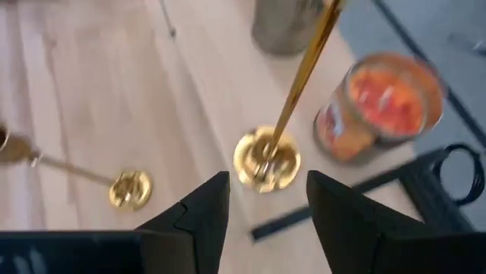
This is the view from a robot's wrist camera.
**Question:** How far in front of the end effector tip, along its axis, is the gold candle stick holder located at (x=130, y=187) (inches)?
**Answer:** The gold candle stick holder located at (x=130, y=187) is 9.4 inches ahead.

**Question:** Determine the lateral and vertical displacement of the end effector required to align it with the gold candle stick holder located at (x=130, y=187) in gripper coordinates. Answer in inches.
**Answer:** Aligning the claw with the gold candle stick holder located at (x=130, y=187) in the end effector's frame takes 7.5 inches left and 6.0 inches down.

